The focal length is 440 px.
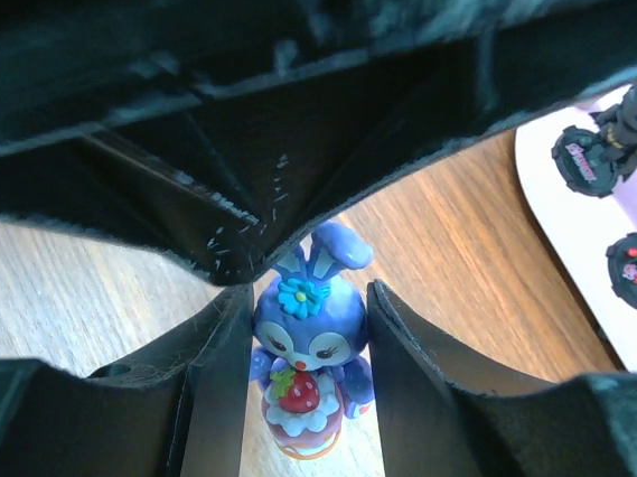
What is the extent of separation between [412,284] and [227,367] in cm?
23.6

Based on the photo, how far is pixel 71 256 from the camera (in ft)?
0.816

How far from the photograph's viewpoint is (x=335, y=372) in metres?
0.140

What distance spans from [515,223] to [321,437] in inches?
10.18

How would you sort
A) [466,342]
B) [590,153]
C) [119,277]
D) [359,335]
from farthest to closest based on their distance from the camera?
[590,153] > [466,342] > [119,277] > [359,335]

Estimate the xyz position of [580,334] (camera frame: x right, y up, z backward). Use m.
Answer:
(0.190, -0.069, -0.319)

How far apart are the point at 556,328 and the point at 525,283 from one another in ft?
0.125

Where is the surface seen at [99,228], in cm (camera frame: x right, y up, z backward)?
(-3.5, 0.2, -6.9)

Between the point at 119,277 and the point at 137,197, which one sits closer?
the point at 137,197

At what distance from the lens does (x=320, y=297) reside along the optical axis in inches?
4.82

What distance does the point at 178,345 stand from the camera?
9.4 centimetres

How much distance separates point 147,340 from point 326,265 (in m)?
0.171

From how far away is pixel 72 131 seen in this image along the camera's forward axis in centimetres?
4.2

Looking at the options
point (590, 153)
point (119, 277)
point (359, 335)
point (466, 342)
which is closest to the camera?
point (359, 335)

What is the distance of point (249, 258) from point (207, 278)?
0.046 feet

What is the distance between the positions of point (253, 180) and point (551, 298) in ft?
1.028

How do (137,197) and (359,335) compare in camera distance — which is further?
(359,335)

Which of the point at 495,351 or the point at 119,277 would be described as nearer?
the point at 119,277

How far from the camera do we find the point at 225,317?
11.0 cm

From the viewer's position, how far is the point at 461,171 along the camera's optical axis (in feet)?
1.100

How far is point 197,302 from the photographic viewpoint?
0.259 metres

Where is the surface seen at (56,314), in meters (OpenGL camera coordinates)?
(-0.144, -0.041, -0.239)

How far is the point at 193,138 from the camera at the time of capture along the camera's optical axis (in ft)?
0.190
